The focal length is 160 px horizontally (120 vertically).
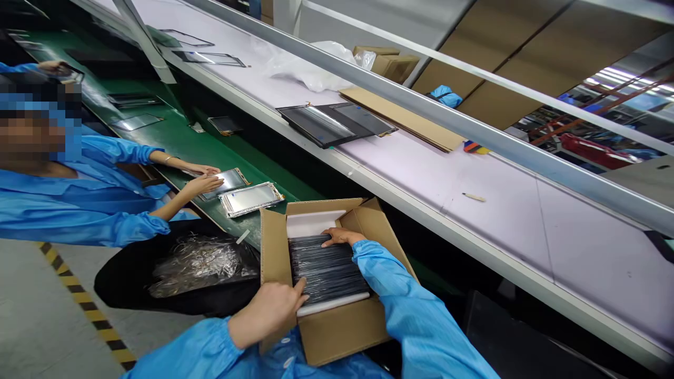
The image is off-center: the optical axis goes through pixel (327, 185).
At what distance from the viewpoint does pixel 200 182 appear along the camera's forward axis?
65.3 cm

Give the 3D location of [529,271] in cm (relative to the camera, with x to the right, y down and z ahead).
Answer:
(43.5, 24.6, 35.3)

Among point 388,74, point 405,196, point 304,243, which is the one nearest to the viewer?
point 405,196

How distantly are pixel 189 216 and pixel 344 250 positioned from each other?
853mm

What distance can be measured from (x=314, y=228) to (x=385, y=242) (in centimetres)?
37.1

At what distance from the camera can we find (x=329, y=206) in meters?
0.546

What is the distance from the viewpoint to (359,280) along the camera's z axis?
1.726ft

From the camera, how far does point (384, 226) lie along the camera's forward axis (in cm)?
49.3

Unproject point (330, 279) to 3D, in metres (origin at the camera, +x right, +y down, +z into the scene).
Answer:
(0.005, 0.394, 0.519)

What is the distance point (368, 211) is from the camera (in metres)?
0.559

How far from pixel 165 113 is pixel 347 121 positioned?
1.182 meters

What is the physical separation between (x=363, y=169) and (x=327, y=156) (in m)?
0.107

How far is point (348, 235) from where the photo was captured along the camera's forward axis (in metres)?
0.512

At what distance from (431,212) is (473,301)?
30.8 cm

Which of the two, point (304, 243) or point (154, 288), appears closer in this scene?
point (304, 243)

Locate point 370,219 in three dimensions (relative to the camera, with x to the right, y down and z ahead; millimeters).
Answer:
(135, 145, 537)

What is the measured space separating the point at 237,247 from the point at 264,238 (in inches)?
25.50

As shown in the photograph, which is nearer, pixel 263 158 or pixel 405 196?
pixel 405 196

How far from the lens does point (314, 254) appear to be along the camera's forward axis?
560mm

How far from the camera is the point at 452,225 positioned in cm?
37.7

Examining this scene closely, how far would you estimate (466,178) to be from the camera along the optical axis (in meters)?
0.522

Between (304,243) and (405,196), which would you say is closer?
(405,196)

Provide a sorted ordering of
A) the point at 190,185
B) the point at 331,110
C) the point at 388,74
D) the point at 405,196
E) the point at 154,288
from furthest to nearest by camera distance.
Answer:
1. the point at 388,74
2. the point at 154,288
3. the point at 190,185
4. the point at 331,110
5. the point at 405,196
